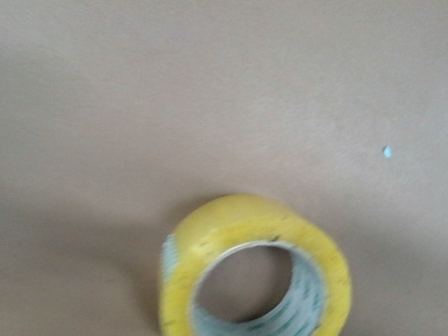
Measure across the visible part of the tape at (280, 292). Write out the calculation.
True size ≈ 10.7 cm
Edge pixels: (160, 292), (350, 292)
Size in the image = 350 - 160 = 190 px
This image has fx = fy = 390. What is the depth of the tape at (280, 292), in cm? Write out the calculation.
Distance from the camera = focal length * true size / size in the image = 390 * 10.7 / 190 = 22.0 cm
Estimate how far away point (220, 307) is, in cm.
26.4
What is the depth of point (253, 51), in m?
0.22
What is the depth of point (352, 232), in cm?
26.6
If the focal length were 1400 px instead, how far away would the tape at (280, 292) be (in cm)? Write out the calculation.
Distance from the camera = focal length * true size / size in the image = 1400 * 10.7 / 190 = 78.8 cm
